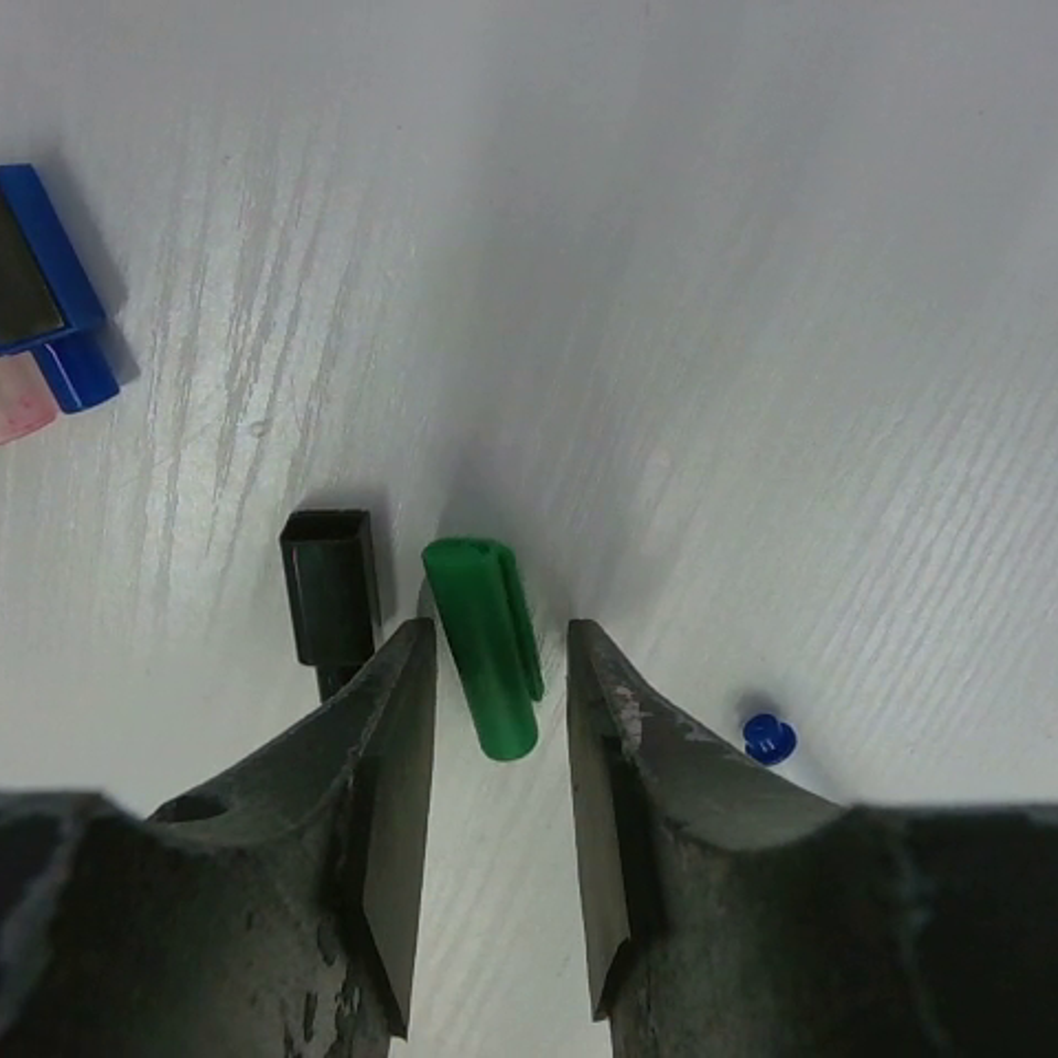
The green cap @ (481, 640) — how wide is it in reality?

Around 1.5 centimeters across.

How far away does the white table @ (851, 331) sit from the point where this was shot?

13.0 centimeters, roughly.

I want to know how far the black cap @ (333, 583) is from the camera.

Estimated at 13.5 centimeters.

What's the depth to the green cap @ (481, 640)?

I'd estimate 14.3 centimeters.

